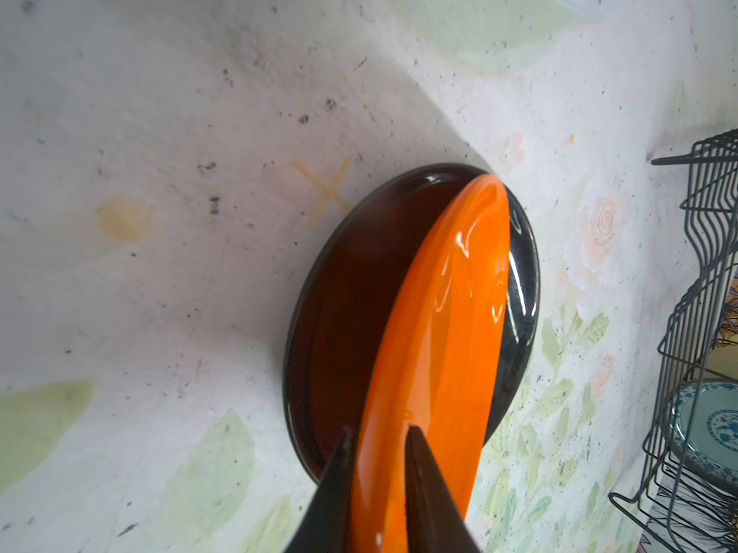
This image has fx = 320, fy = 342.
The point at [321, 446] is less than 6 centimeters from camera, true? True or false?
False.
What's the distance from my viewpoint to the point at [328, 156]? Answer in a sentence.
Its depth is about 11.9 centimeters.
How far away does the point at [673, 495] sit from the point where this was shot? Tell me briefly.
About 43.6 centimeters from the camera.
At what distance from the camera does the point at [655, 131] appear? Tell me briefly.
26.7 centimeters or so.
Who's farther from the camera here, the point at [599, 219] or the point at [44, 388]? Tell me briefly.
Looks like the point at [599, 219].
